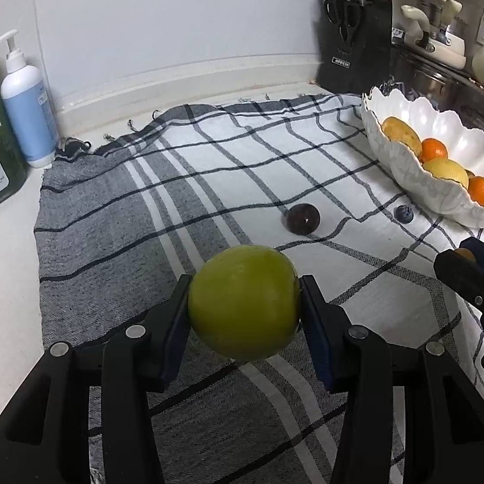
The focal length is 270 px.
If the black knife block at <359, 67> were knocked directly away from the green apple at <243, 295>, would it slide toward the left or right edge of the picture?
Answer:
right
In the camera image, which one lacks the other on its right side: the black knife block at <359, 67> or the green apple at <243, 295>?
Answer:
the black knife block
